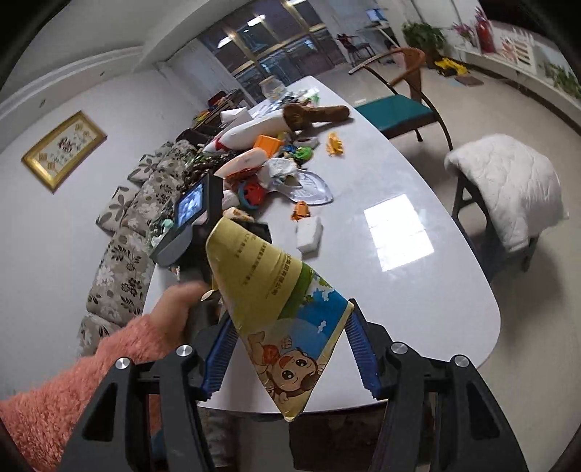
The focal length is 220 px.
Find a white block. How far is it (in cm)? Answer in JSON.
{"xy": [309, 228], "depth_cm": 34.2}
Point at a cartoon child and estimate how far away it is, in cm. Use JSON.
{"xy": [291, 374], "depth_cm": 9.3}
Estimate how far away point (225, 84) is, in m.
3.51
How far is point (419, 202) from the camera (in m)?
0.27
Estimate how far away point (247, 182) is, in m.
0.44
